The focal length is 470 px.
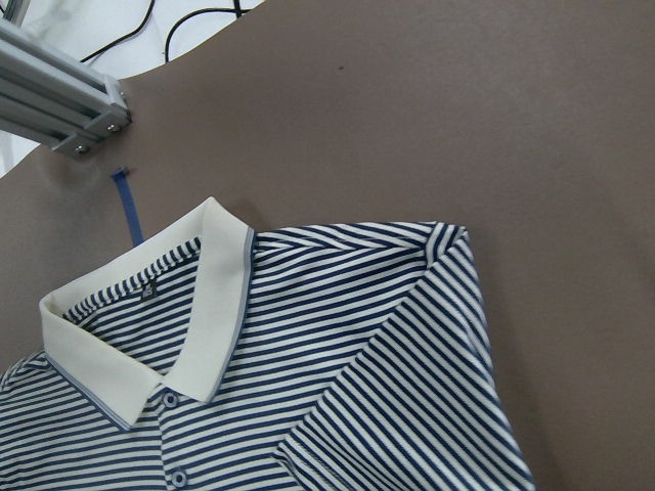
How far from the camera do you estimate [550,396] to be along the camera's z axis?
0.247 m

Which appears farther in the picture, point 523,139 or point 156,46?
point 156,46

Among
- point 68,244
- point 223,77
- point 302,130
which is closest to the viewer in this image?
point 302,130

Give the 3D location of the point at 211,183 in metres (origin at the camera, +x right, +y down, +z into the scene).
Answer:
(-0.083, -0.043, 0.336)

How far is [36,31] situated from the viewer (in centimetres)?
58.2

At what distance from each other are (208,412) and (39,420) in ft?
0.499

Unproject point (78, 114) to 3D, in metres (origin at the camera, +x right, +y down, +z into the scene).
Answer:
(-0.177, -0.092, 0.334)

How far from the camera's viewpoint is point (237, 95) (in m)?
0.337

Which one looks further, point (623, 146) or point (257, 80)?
point (257, 80)

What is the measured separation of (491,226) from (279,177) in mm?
139

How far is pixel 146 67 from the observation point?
51.2 cm

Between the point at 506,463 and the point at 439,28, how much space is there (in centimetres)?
25.1

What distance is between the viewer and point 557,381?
246 mm

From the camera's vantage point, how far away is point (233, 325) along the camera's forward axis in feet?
1.003

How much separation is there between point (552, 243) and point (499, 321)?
1.99 inches

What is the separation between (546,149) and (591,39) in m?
0.066

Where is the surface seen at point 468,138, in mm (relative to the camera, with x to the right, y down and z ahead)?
(82, -62, 278)

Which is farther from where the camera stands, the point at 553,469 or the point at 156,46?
the point at 156,46

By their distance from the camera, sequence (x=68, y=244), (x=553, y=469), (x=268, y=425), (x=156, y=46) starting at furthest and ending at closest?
(x=156, y=46)
(x=68, y=244)
(x=268, y=425)
(x=553, y=469)

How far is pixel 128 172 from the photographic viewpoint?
363 millimetres

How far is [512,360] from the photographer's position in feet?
0.839

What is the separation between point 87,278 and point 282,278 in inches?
6.05

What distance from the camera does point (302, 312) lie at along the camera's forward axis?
29.8 cm
